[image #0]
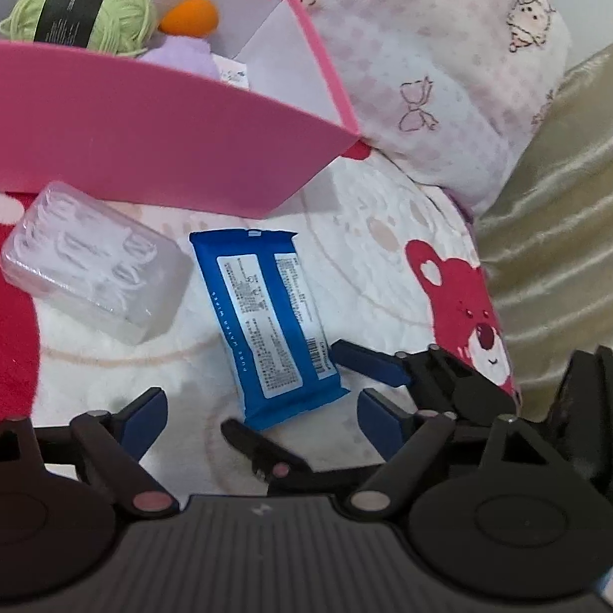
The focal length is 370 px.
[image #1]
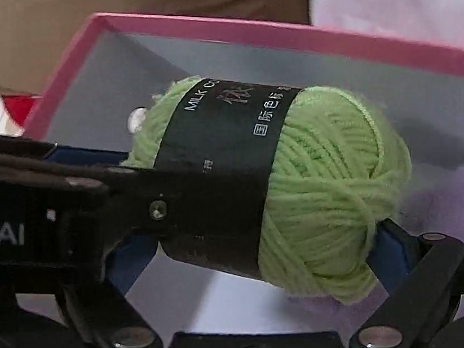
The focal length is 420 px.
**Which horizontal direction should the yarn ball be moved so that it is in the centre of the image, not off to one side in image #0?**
right

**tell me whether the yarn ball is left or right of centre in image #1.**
right

